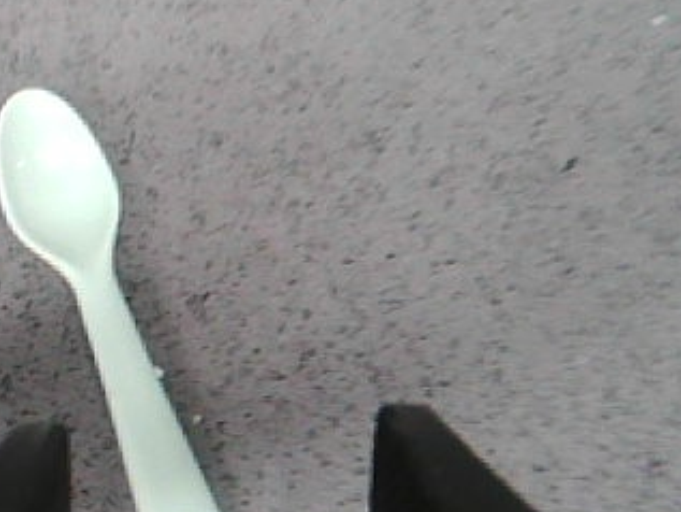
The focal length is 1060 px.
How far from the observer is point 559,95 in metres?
0.344

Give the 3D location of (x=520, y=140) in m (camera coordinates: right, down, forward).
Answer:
(0.055, -0.036, 0.338)

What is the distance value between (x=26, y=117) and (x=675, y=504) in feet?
0.709

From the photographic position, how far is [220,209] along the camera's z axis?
12.13 inches

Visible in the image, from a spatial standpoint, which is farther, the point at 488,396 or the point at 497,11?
the point at 497,11

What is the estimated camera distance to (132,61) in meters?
0.309

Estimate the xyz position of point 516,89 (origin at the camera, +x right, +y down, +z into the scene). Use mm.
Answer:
(55, -52, 341)

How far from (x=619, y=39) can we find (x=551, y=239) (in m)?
0.072

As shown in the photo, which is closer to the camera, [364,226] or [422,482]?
[422,482]

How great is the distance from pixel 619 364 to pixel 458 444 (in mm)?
232

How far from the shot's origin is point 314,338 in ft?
1.013

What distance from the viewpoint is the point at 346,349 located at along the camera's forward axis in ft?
1.019

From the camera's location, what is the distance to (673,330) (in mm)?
335

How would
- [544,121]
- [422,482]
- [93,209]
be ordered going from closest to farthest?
[422,482]
[93,209]
[544,121]

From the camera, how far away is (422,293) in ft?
1.049

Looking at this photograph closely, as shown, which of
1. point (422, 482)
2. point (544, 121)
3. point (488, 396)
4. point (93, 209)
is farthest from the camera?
point (544, 121)

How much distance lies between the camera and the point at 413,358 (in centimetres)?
31.5

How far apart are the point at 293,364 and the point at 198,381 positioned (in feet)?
0.091

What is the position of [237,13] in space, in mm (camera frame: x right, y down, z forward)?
(-31, -74, 321)

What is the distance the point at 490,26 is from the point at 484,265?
0.077 m

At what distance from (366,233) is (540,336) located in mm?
59

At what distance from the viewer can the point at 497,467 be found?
0.312 m

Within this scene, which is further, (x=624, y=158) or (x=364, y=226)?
(x=624, y=158)
